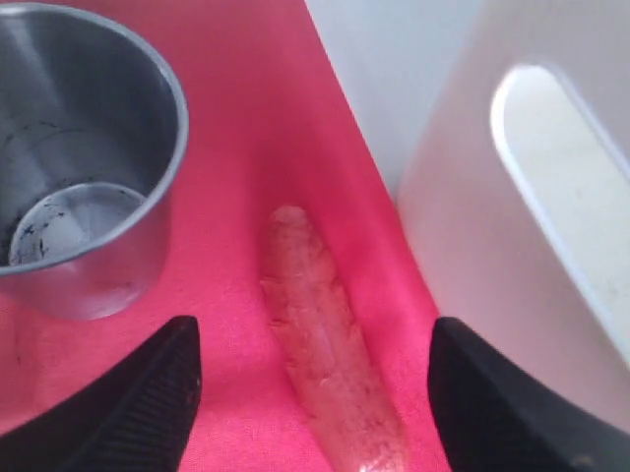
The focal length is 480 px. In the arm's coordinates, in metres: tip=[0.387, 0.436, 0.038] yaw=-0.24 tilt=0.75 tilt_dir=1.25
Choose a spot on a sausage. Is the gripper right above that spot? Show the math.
Sausage: at (325, 374)
Spot straight below the gripper: (303, 370)
Offset right in the image: about 0.008 m
Offset up in the image: about -0.001 m
Image right, in the arm's axes = (cos(yaw), sin(yaw)) = (cos(-0.24), sin(-0.24)) = (0.971, -0.238)
Image up, in the arm's axes = (-sin(yaw), cos(yaw)) = (0.238, 0.971)
Move = offset right * image right + offset up * image up = 0.008 * (0.971, -0.238) + (-0.001) * (0.238, 0.971) = (0.008, -0.003) m
New position = tip + move = (0.387, 0.436) + (0.008, -0.003) = (0.395, 0.433) m
Distance to move = sqrt(0.008^2 + (-0.003)^2) = 0.009 m
Lined up (within 0.02 m)? 0.009 < 0.02, so yes
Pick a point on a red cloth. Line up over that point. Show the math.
Red cloth: at (247, 118)
Spot straight below the gripper: (303, 370)
Offset right in the image: about -0.025 m
Offset up in the image: about 0.108 m
Image right, in the arm's axes = (cos(yaw), sin(yaw)) = (cos(-0.24), sin(-0.24)) = (0.971, -0.238)
Image up, in the arm's axes = (-sin(yaw), cos(yaw)) = (0.238, 0.971)
Move = offset right * image right + offset up * image up = -0.025 * (0.971, -0.238) + 0.108 * (0.238, 0.971) = (0.001, 0.111) m
New position = tip + move = (0.387, 0.436) + (0.001, 0.111) = (0.388, 0.547) m
Distance to move = sqrt(0.001^2 + 0.111^2) = 0.111 m
Already lined up (within 0.02 m)? 0.111 >= 0.02, so no
